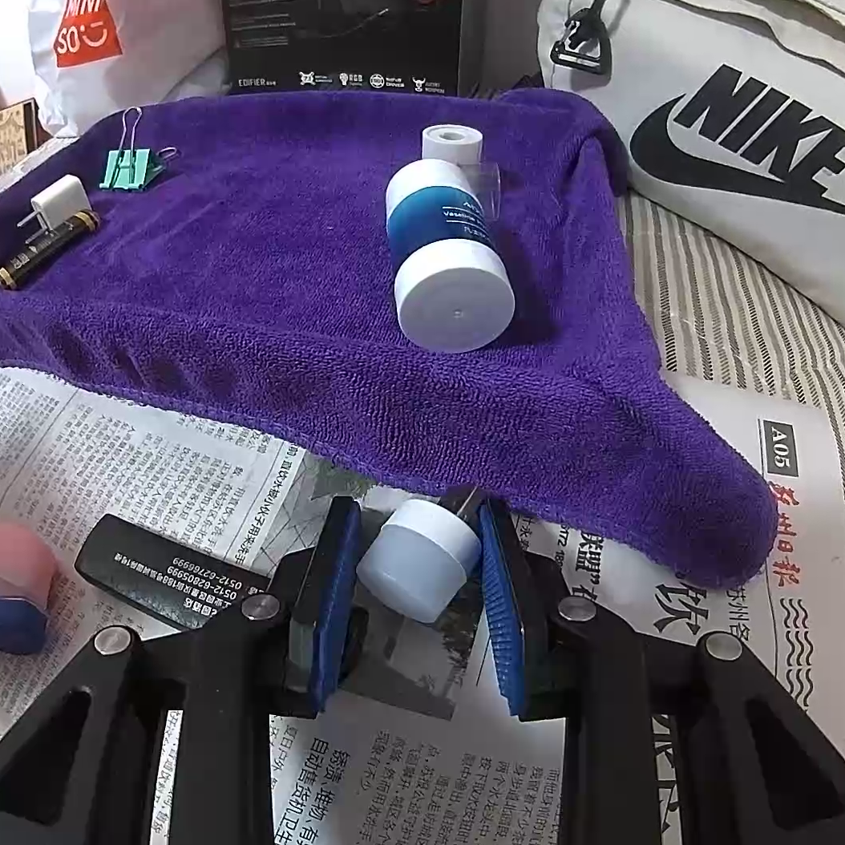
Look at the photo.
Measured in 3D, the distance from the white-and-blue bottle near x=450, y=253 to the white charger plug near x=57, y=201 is 23.2cm.
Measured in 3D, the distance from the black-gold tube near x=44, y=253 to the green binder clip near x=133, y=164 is 8.3cm.
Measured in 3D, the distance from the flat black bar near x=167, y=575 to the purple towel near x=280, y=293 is 11.3cm.
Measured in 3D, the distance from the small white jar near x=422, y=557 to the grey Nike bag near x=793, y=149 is 23.5cm.
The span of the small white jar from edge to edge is 2.3cm.
